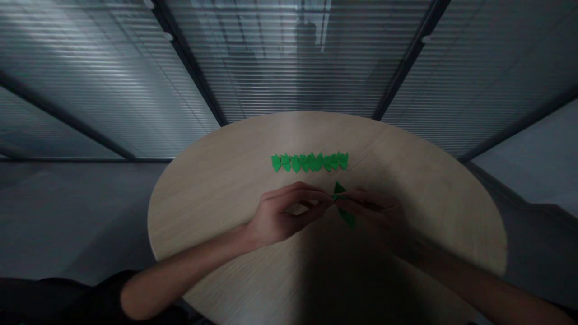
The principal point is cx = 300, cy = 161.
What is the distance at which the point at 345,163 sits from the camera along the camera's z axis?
1.351 feet

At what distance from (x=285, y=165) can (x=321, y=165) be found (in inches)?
4.02

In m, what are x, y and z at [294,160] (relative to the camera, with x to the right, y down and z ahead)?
(-0.016, -0.005, 0.400)

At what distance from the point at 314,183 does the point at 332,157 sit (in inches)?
4.52

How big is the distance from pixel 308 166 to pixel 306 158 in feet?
0.10

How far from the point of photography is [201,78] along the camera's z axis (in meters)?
0.81

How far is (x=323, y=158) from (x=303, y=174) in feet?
0.28

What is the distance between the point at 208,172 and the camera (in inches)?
14.67

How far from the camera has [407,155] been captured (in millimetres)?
448

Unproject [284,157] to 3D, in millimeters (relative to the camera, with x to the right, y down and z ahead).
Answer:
(-46, -18, 398)

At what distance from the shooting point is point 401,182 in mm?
364

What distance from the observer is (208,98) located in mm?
878

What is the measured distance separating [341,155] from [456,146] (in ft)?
4.41

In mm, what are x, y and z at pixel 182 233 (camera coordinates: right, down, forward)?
(-213, 170, 254)

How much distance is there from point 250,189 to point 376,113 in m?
1.07

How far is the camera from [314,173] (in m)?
0.38

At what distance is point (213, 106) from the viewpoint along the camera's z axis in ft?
3.08

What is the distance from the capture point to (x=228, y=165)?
394 mm
